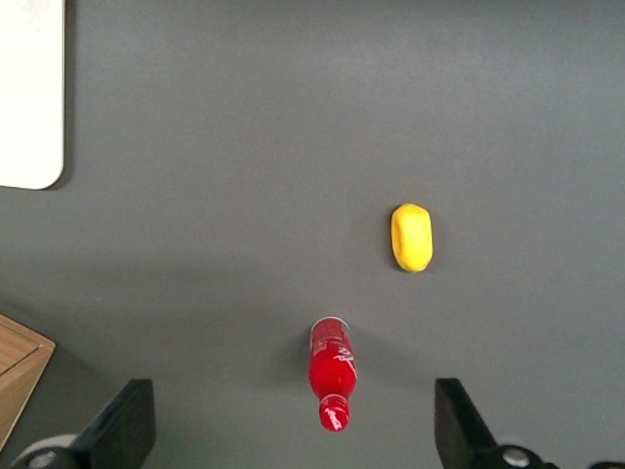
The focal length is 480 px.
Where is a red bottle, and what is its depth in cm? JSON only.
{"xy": [333, 373], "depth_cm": 48.9}
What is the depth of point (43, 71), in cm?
55.2
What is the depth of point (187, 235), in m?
0.595
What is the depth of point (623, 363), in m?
0.639
